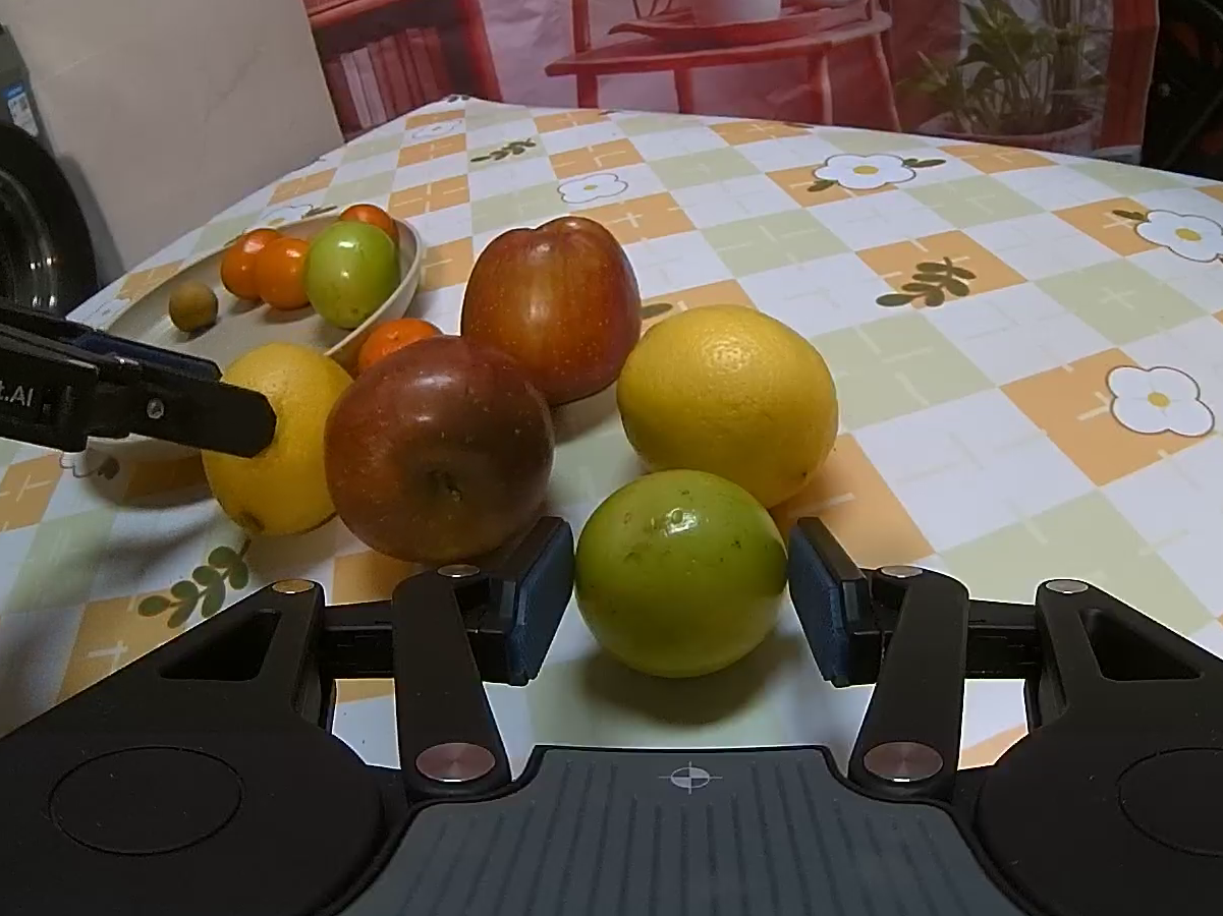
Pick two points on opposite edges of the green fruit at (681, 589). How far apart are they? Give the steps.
Real span ≈ 4.1 cm
Edges: (681, 470), (681, 678)
Span in pixels = 678 − 470 = 208 px
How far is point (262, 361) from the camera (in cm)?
21.3
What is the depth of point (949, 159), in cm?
41.1
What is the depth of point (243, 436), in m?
0.189
